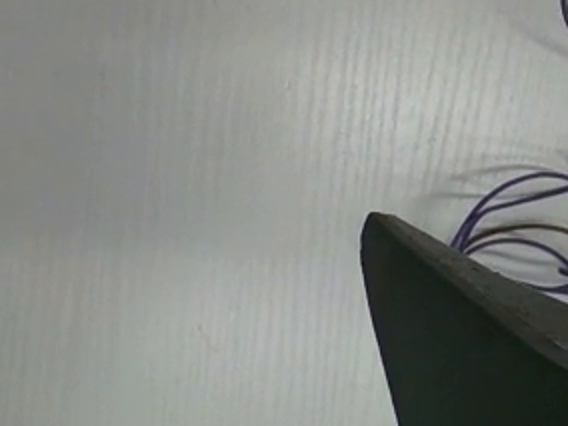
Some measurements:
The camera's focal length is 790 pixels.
Q: How far into the scene is pixel (541, 225), counting from the camera?
(1) 30 centimetres (2) 66 centimetres (3) 14 centimetres
A: (1) 30 centimetres
Q: Please tell me the depth of pixel (243, 269) as seen from the camera.
(1) 19 centimetres (2) 12 centimetres (3) 29 centimetres
A: (3) 29 centimetres
Q: I want to know how far pixel (413, 237) is from pixel (57, 81).
(1) 35 centimetres (2) 18 centimetres (3) 68 centimetres (4) 132 centimetres
A: (2) 18 centimetres
Q: Guess how far pixel (457, 207) is from the lens.
(1) 20 centimetres (2) 30 centimetres
A: (2) 30 centimetres
Q: Can you tell if pixel (413, 237) is closer to the camera than pixel (57, 81)?
(1) Yes (2) No
A: (1) Yes
Q: How far off is pixel (521, 99) from whoever took this picture?
(1) 55 centimetres (2) 15 centimetres (3) 29 centimetres
A: (3) 29 centimetres
